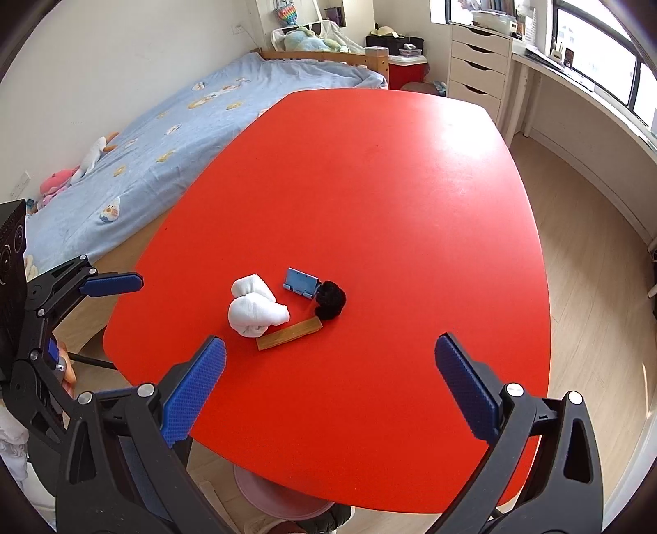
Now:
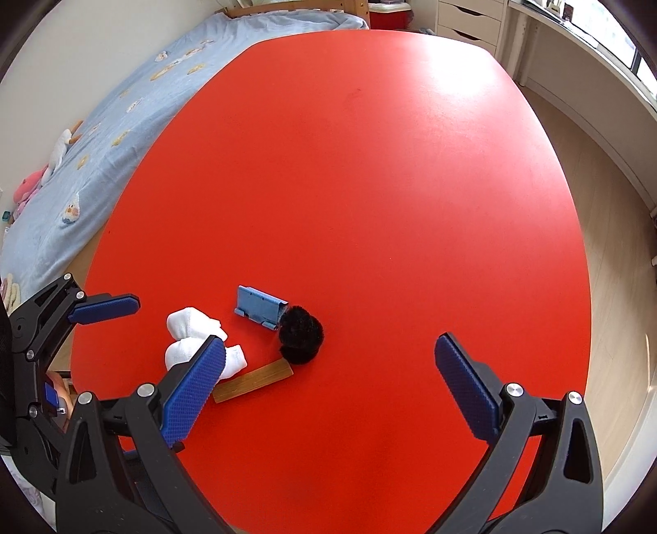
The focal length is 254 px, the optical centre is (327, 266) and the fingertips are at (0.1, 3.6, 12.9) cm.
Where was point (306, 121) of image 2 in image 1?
[335, 164]
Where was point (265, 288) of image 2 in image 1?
[306, 270]
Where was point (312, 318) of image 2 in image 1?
[339, 289]
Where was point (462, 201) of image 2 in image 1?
[450, 230]
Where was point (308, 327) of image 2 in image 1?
[336, 292]
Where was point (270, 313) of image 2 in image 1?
[309, 287]
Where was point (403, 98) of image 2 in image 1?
[412, 152]
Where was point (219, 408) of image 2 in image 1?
[260, 355]
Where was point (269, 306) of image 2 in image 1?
[309, 282]
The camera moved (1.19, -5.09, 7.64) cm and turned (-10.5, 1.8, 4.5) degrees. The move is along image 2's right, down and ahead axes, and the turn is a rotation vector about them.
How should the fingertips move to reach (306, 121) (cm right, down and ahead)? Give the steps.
Same point in image 1: (335, 164)
Lens distortion: too large to triangulate
Estimated depth ≈ 22.6 cm
Right of the camera ≈ -2.1 cm
Down from the camera ≈ -14.7 cm
From the fingertips = (right, down, depth) - fingertips = (-2.1, -14.7, 22.6) - (0.1, 3.6, 12.9) = (-2.2, -18.3, 9.7) cm
Between the fingers? no
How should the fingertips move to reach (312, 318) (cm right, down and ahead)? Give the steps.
Same point in image 1: (339, 289)
Lens distortion: small
Without the rotation = (339, 289) rotated by (10.5, -1.8, -4.5) degrees = (331, 242)
Parallax in y = 242 - 318 = -76 px
Pixels from centre = 242 - 266 = -24 px
Depth = (focal length × move down - pixels from centre × move ahead) / parallax = (254 × (-5.09) - (-24) × 7.64) / (-76) = (-1292.86 - (-183.36)) / (-76) = -1109.5 / (-76) = 14.6 cm
Right of the camera = (x - centre x) × depth / focal length = (312 - 327) × 14.6 / 254 = -0.9 cm
Down from the camera = (y - centre y) × depth / focal length = (318 - 266) × 14.6 / 254 = 3.0 cm
From the fingertips = (right, down, depth) - fingertips = (-0.9, 3.0, 14.6) - (0.1, 3.6, 12.9) = (-1.0, -0.6, 1.7) cm
Between the fingers? no
